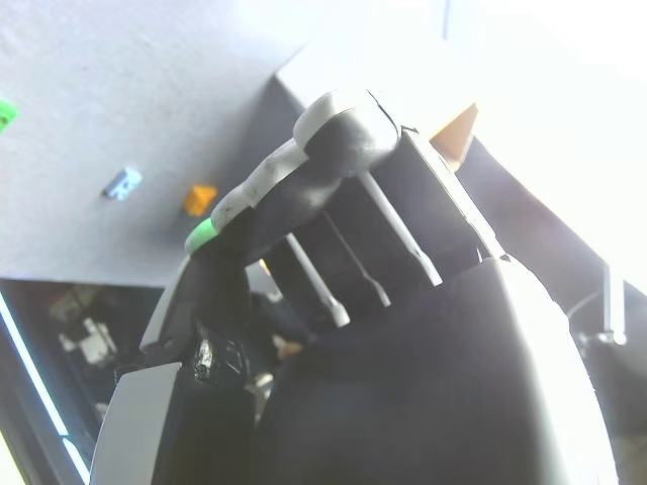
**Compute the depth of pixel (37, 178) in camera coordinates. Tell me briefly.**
Pixel (37, 178) is at a depth of 10.8 inches.

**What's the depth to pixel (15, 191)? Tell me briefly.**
The picture puts pixel (15, 191) at a depth of 10.6 inches.

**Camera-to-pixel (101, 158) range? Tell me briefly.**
The range from the camera to pixel (101, 158) is 11.7 inches.

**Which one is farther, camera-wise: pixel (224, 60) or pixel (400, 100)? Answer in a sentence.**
In this photo, of pixel (224, 60) and pixel (400, 100), the more distant one is pixel (400, 100).

